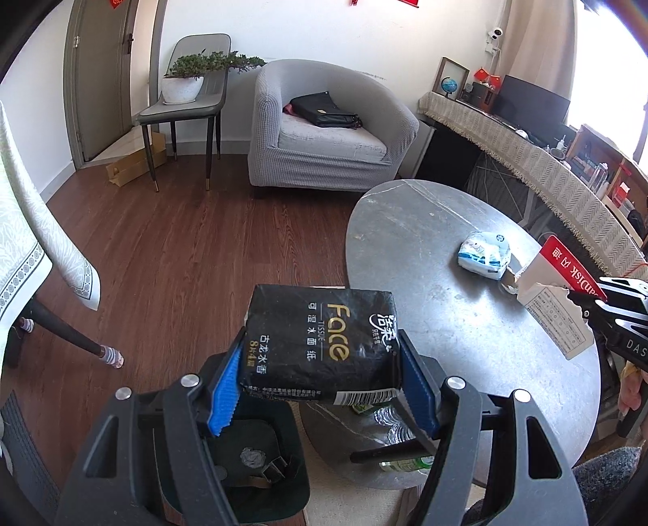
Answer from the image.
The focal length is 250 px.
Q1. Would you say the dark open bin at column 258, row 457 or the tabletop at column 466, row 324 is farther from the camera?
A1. The dark open bin.

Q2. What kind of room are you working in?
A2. It looks like a home living area with a reddish-brown wood floor and white walls.

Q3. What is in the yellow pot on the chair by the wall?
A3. The pot is white, not yellow, and it holds a leafy green plant.

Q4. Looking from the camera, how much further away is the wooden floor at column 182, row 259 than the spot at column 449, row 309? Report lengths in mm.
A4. About 616 mm.

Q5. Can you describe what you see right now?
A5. My gripper is holding a black Face-branded package above a dark open bin, next to a round grey table in a room with an armchair, a potted plant on a chair and a desk by the window.

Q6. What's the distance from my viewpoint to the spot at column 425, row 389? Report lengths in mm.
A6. About 73 mm.

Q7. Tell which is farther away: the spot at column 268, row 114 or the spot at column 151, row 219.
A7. The spot at column 151, row 219.

